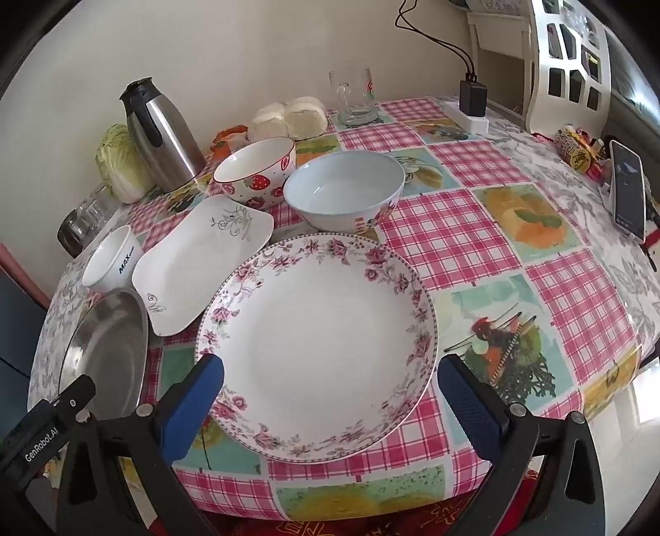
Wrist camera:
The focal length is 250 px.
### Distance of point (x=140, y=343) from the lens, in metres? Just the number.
0.228

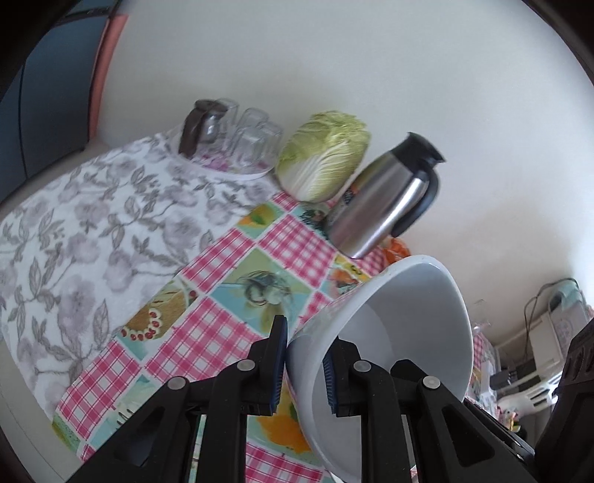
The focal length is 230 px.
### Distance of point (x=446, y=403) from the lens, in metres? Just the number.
0.053

